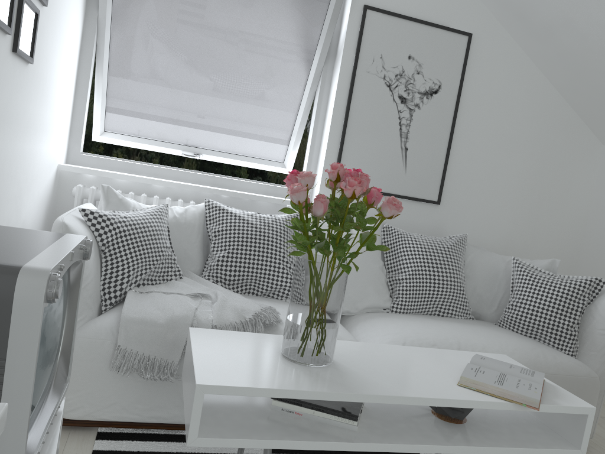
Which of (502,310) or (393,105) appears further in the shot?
(393,105)

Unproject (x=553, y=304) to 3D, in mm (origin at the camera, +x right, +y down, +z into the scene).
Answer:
(1246, 383, 2604)

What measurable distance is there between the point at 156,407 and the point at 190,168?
5519mm

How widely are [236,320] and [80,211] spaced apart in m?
0.76

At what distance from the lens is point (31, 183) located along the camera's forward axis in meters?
2.21

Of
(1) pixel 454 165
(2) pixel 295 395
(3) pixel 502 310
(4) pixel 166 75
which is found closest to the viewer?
(2) pixel 295 395

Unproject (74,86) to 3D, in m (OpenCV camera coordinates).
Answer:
(-1.23, -0.76, 2.81)

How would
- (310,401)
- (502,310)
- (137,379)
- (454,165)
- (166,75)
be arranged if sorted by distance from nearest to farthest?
(310,401), (137,379), (502,310), (166,75), (454,165)

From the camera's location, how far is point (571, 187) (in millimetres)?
3568

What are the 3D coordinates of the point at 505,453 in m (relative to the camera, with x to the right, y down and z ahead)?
(0.59, 0.66, 1.53)

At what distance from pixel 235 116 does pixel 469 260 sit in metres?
1.68

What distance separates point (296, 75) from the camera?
3.22m

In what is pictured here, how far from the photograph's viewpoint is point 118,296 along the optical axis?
211 centimetres

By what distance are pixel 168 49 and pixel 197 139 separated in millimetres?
594

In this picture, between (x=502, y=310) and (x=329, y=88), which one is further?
(x=329, y=88)

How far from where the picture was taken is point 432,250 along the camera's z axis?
110 inches

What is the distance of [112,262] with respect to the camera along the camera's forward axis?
6.95ft

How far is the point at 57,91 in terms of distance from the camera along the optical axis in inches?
96.4

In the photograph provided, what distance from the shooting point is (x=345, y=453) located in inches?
82.5

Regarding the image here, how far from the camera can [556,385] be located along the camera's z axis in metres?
1.74

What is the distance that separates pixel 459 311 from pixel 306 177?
5.38ft

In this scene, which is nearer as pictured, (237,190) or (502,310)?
(502,310)

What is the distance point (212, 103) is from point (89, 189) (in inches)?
37.9
